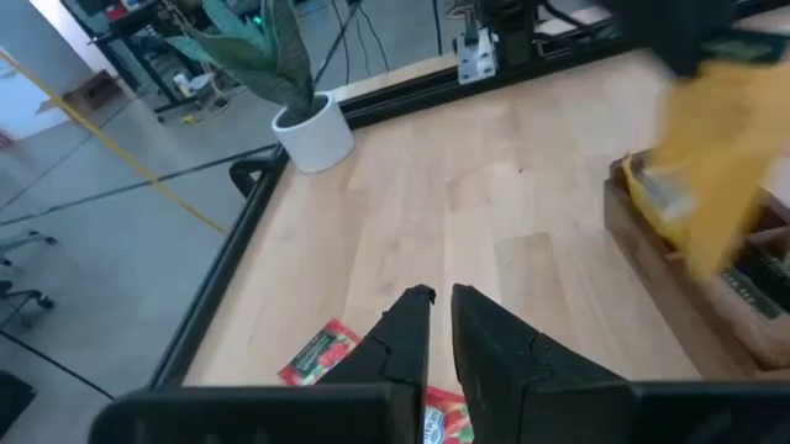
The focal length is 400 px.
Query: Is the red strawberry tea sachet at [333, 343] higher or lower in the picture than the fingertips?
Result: lower
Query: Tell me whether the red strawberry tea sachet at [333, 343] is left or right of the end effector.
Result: left
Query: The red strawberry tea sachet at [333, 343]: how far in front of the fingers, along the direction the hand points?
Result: 18cm
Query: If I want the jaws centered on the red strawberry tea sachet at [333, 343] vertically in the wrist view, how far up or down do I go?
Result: down 15cm
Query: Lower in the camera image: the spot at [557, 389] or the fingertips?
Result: the spot at [557, 389]
